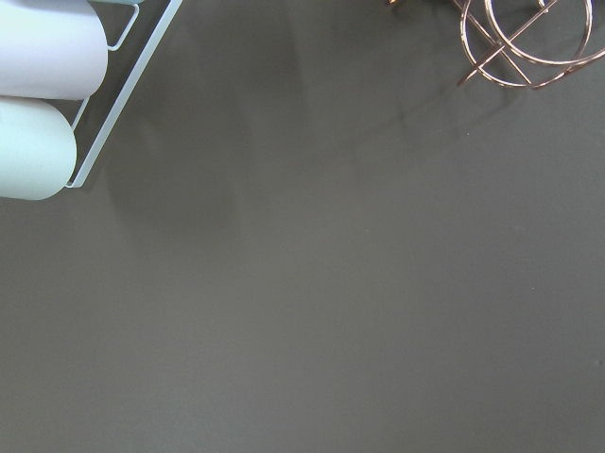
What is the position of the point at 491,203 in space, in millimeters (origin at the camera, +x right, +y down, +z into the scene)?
(162, -22, 378)

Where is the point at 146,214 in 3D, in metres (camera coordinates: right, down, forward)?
(-0.146, -0.014, 0.412)

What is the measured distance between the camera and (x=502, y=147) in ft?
1.221

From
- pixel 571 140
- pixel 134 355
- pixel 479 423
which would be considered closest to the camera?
pixel 571 140

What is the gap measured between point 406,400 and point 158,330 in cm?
24.4

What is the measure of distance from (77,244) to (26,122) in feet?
0.531

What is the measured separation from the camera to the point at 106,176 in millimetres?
412

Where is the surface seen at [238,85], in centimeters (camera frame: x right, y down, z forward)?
(-5.7, -12.8, 39.0)

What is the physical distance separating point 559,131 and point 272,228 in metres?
0.257

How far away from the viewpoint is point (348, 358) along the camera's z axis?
0.407 metres

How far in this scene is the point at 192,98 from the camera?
0.395 meters

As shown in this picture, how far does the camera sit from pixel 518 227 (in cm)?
37.8

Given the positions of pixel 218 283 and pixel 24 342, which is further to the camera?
pixel 24 342

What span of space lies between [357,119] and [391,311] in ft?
0.572

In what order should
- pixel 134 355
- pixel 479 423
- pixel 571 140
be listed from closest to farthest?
pixel 571 140 → pixel 479 423 → pixel 134 355

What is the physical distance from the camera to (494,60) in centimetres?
36.5

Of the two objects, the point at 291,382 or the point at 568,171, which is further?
the point at 291,382

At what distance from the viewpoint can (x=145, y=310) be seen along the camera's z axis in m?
0.423

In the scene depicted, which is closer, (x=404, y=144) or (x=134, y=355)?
(x=404, y=144)

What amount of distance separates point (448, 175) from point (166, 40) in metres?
0.276

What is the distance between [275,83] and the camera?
386 mm

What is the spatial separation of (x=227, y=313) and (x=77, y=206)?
17.6 centimetres

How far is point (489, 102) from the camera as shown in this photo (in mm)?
370
